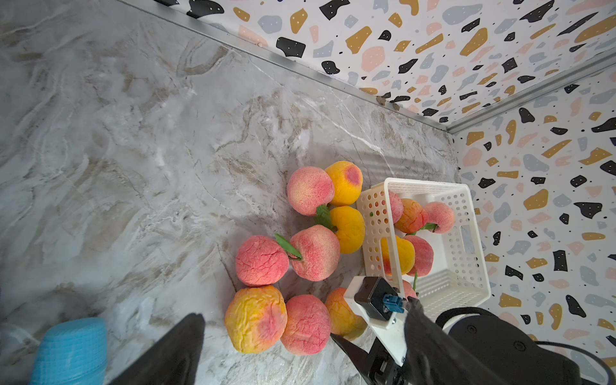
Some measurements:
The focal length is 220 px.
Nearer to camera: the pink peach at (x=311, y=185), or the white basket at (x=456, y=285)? The pink peach.
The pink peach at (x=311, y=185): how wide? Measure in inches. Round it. 3 in.
